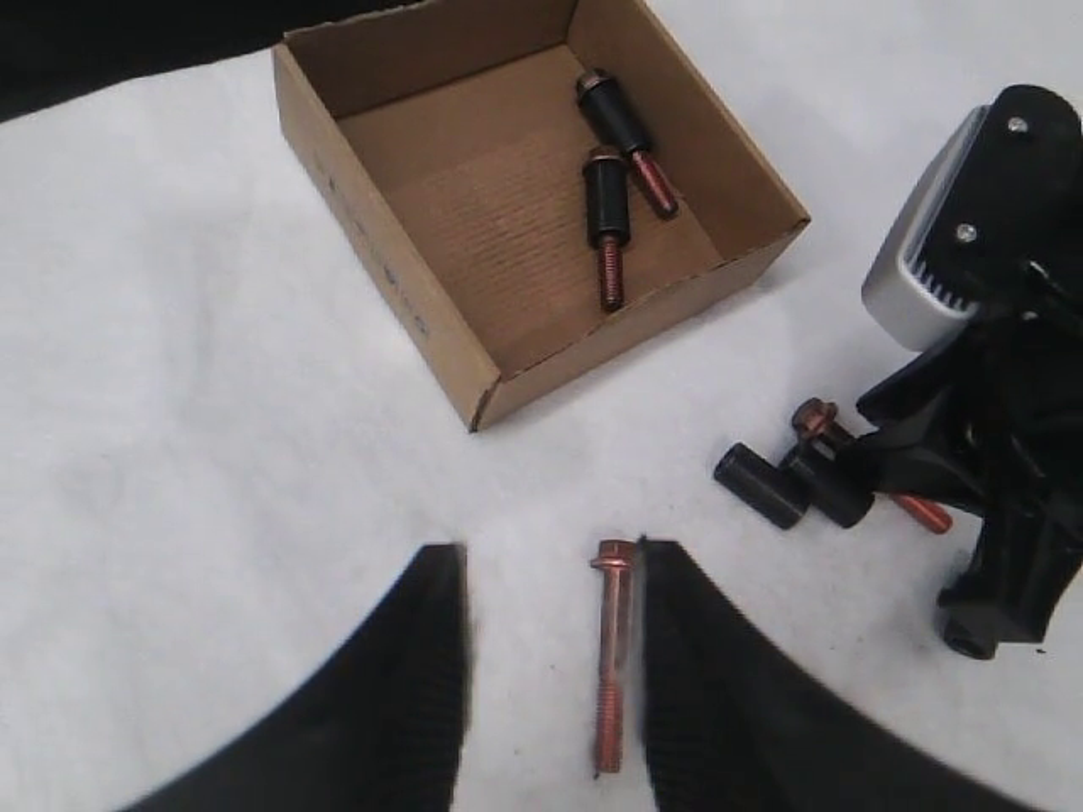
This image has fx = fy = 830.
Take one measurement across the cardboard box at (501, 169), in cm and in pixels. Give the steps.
Physical span ≈ 15.7 cm
Edges: (360, 257), (687, 56)
Span in pixels = sqrt((687 - 360)^2 + (257 - 56)^2) = 384 px
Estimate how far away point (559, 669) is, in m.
0.289
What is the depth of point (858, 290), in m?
0.380
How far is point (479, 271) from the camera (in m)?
0.339
